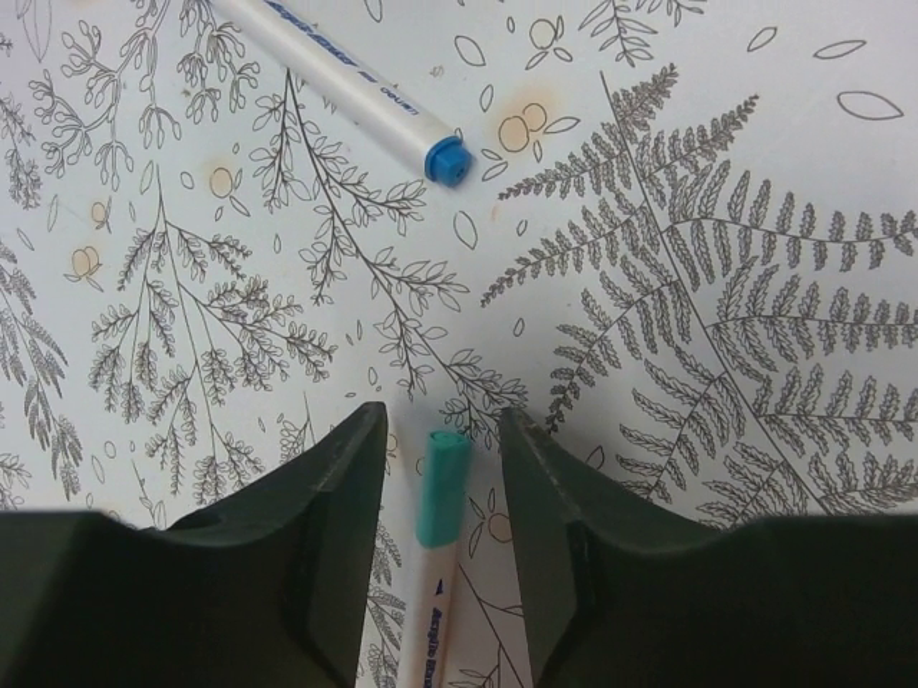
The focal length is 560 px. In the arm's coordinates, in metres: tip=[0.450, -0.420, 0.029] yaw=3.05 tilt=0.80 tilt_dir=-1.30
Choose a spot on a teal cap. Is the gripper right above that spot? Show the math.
Teal cap: pixel (448, 459)
Going straight down, the gripper lands at: (455, 408)
Gap right in the picture ≈ 0.001 m
Gap up in the picture ≈ -0.012 m
Picture right, in the arm's axes = (cos(yaw), sin(yaw)) = (cos(3.05), sin(3.05)) = (-0.996, 0.091)
Picture up, in the arm's axes = (-sin(yaw), cos(yaw)) = (-0.091, -0.996)
Move = gap right * picture right + gap up * picture up = 0.001 * (-0.996, 0.091) + (-0.012) * (-0.091, -0.996) = (0.000, 0.012) m
Target = tip + move = (0.450, -0.420) + (0.000, 0.012) = (0.450, -0.408) m
Distance to move = sqrt(0.000^2 + 0.012^2) = 0.012 m
Lined up (within 0.02 m)? 0.012 < 0.02, so yes
